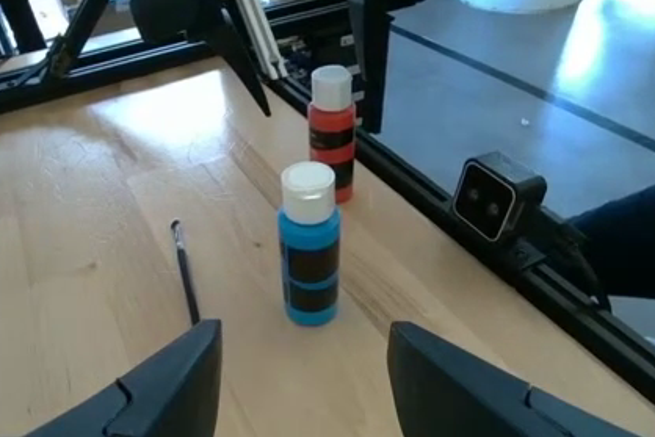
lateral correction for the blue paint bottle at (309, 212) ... 1.6 cm to the right.
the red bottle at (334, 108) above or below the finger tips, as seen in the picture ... Above.
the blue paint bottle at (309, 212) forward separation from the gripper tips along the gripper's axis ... 15.1 cm.
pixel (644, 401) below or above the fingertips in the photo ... Below.
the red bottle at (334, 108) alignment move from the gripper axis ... 4.2 cm to the right / 3.0 cm up.
